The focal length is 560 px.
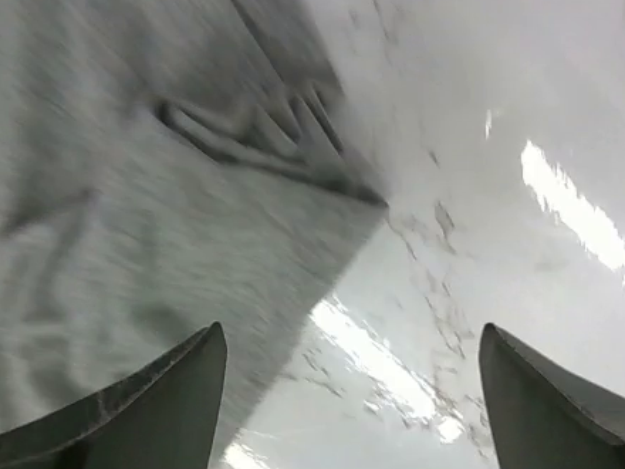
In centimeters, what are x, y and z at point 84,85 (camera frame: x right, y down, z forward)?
(-8.0, -5.2, 20.6)

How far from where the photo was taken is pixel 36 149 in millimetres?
217

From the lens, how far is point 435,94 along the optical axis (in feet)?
0.594

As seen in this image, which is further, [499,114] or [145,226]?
[145,226]

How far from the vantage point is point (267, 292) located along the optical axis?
212 millimetres

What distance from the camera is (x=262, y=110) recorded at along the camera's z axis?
19.5 centimetres

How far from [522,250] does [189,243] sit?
12.0cm

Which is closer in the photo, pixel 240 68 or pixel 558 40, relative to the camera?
pixel 558 40

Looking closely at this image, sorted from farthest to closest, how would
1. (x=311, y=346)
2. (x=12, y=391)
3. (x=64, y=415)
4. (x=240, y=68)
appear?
1. (x=12, y=391)
2. (x=311, y=346)
3. (x=240, y=68)
4. (x=64, y=415)

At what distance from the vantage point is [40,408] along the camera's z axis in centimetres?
24.6

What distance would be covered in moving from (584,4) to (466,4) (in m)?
0.035

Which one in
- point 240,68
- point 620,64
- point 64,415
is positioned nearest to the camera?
point 64,415

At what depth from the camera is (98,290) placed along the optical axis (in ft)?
0.726

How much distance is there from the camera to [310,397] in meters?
0.221

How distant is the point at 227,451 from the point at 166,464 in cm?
14.2

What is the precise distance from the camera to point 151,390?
0.101 m

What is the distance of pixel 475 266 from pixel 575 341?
47 millimetres

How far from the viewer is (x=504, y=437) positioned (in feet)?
0.390

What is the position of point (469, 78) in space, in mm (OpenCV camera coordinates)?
(51, -50, 178)

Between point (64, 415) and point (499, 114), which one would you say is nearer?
point (64, 415)

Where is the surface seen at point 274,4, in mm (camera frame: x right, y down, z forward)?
(-12, -74, 185)

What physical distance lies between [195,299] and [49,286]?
2.46 inches

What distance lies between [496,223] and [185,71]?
0.390 ft
